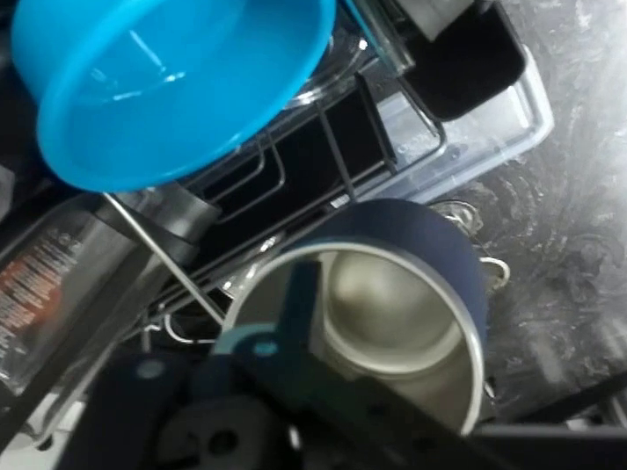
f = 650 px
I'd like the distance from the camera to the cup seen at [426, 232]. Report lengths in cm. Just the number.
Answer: 24.3
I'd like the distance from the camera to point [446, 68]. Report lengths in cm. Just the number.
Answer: 32.4
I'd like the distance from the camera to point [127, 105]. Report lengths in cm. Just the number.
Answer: 27.1
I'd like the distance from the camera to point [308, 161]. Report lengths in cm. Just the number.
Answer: 41.0
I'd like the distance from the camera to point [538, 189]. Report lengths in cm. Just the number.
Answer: 71.4
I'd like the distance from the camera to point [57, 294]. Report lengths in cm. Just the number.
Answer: 35.1
